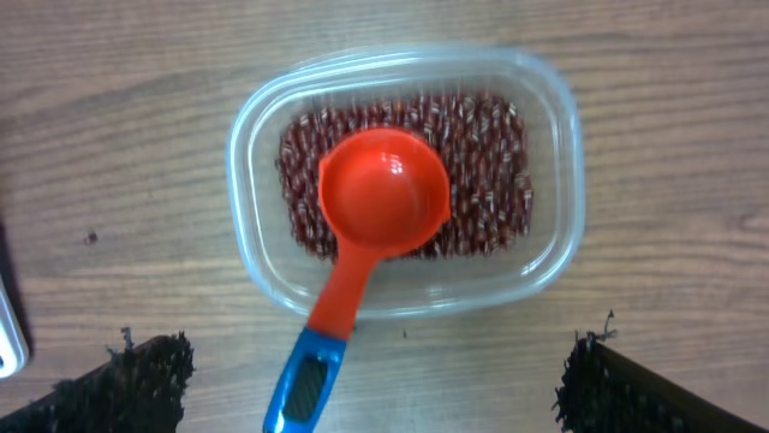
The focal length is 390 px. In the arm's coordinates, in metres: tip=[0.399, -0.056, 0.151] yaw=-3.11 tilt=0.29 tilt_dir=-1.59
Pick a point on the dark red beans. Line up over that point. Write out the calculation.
Dark red beans: at (487, 158)
Spot straight below the gripper: (379, 263)
Offset right in the image: about 0.058 m
Offset up in the image: about 0.049 m
Image right, in the arm's axes = (cos(yaw), sin(yaw)) = (cos(-3.11), sin(-3.11)) = (-1.000, -0.032)
Image up, in the arm's axes = (-sin(yaw), cos(yaw)) = (0.032, -1.000)
Move = offset right * image right + offset up * image up = 0.058 * (-1.000, -0.032) + 0.049 * (0.032, -1.000) = (-0.056, -0.051) m
New position = tip + move = (0.399, -0.056) + (-0.056, -0.051) = (0.343, -0.107) m
Length of the move = sqrt((-0.056)^2 + (-0.051)^2) = 0.076 m
Lined up before the move (within 0.02 m)? 0.076 >= 0.02, so no
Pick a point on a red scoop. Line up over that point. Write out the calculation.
Red scoop: at (382, 199)
Spot straight below the gripper: (379, 263)
Offset right in the image: about 0.002 m
Offset up in the image: about 0.028 m
Image right, in the arm's axes = (cos(yaw), sin(yaw)) = (cos(-3.11), sin(-3.11)) = (-1.000, -0.032)
Image up, in the arm's axes = (-sin(yaw), cos(yaw)) = (0.032, -1.000)
Move = offset right * image right + offset up * image up = 0.002 * (-1.000, -0.032) + 0.028 * (0.032, -1.000) = (-0.001, -0.028) m
New position = tip + move = (0.399, -0.056) + (-0.001, -0.028) = (0.398, -0.084) m
Length of the move = sqrt((-0.001)^2 + (-0.028)^2) = 0.028 m
Lined up before the move (within 0.02 m)? 0.028 >= 0.02, so no
